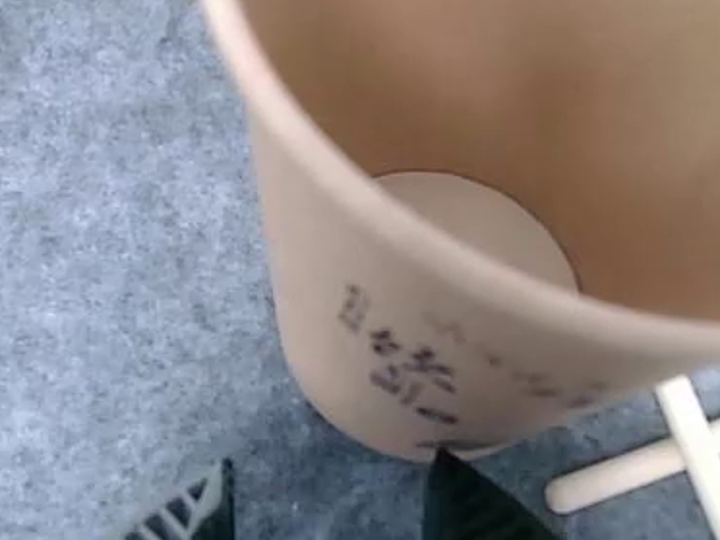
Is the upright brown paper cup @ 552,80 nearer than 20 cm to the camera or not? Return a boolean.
true
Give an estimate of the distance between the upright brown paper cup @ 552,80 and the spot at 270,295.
5.5 cm
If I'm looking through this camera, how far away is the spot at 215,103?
15.3 cm
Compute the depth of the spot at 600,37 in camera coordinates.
10.8 cm
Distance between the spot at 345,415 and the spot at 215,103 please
6.3 cm
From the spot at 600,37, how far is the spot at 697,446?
6.7 cm
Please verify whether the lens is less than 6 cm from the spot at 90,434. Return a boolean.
false
